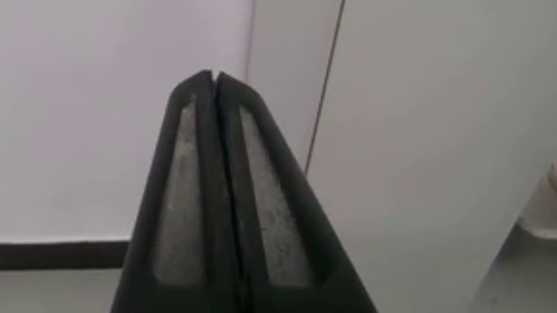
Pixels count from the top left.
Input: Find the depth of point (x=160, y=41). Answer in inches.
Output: 29 inches
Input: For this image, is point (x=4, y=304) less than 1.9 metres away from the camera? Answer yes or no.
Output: yes
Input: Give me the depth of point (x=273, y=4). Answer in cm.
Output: 64 centimetres
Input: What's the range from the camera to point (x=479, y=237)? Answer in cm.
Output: 70 centimetres
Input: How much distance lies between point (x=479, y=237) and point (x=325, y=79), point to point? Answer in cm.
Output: 30 centimetres
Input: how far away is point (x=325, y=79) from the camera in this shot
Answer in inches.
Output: 19 inches
